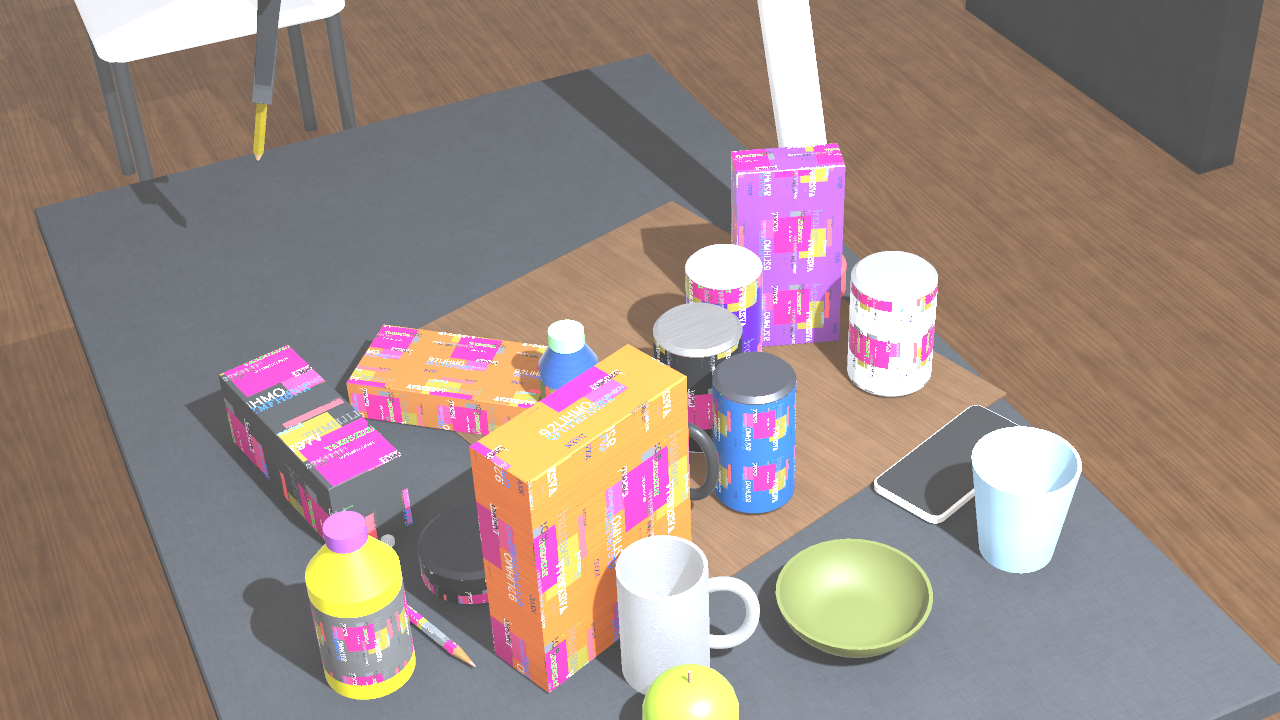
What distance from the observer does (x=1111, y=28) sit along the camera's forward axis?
140.57 inches

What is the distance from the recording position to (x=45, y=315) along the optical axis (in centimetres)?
322.8

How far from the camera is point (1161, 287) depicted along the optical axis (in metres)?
3.166

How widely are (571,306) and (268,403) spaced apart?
0.337 m

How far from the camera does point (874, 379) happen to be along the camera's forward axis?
1.556m

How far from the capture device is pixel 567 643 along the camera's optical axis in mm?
1298

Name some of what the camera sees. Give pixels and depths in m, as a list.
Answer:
- can [754,431]: 1.396 m
- bottle [359,610]: 1.258 m

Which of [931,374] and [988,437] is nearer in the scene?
[988,437]

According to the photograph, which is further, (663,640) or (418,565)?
(418,565)

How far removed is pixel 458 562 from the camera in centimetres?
137.3

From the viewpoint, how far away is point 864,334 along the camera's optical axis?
5.037 ft

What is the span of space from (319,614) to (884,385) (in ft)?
1.797

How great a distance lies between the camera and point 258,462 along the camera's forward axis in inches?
59.71

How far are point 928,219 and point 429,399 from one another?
6.534ft

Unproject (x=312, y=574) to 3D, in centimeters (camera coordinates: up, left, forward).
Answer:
(-15.2, 23.2, 126.7)

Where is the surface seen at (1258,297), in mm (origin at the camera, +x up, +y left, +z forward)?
(109, -1083, 3131)

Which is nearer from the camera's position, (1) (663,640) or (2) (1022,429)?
(1) (663,640)

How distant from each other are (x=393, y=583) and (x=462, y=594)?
0.114 metres
